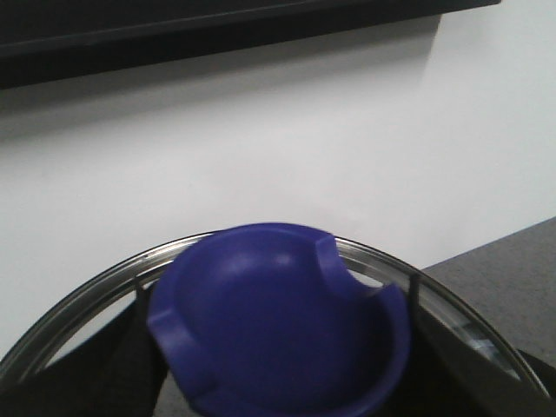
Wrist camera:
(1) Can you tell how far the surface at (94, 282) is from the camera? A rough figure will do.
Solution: 18cm
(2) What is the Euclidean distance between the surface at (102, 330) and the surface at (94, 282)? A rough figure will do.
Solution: 10cm
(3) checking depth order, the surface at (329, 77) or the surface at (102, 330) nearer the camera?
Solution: The surface at (102, 330)
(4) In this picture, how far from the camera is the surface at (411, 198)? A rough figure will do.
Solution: 50cm
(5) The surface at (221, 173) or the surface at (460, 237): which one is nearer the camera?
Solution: The surface at (221, 173)
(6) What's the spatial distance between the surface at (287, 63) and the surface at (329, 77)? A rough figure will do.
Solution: 5cm
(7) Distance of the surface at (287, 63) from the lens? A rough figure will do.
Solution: 37cm
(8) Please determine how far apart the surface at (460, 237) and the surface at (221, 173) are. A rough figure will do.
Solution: 35cm
